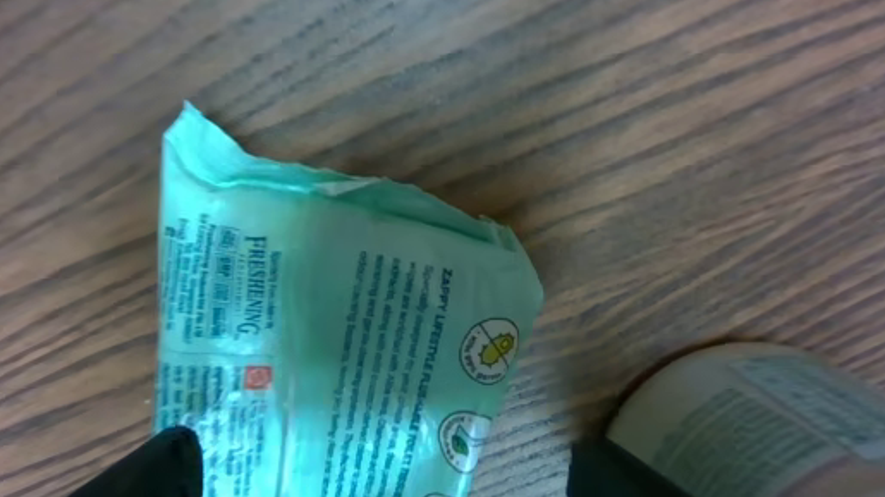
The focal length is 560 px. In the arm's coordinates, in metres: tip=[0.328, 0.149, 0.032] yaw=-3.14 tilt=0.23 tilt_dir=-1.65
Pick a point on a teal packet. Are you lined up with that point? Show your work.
Teal packet: pixel (351, 298)
Going straight down, the gripper lands at: (388, 423)
Gap right in the image ≈ -0.007 m
Gap up in the image ≈ 0.026 m
Image right, in the arm's axes = (cos(yaw), sin(yaw)) = (cos(-3.14), sin(-3.14)) = (-1.000, -0.002)
Image up, in the arm's axes = (-sin(yaw), cos(yaw)) = (0.002, -1.000)
Move = gap right · image right + gap up · image up = -0.007 · (-1.000, -0.002) + 0.026 · (0.002, -1.000) = (0.007, -0.026) m
Goal = tip + move = (0.328, 0.149) + (0.007, -0.026) = (0.335, 0.123) m
Distance to move = √(0.007² + (-0.026)²) = 0.027 m
Lined up (within 0.02 m)? 0.027 ≥ 0.02, so no
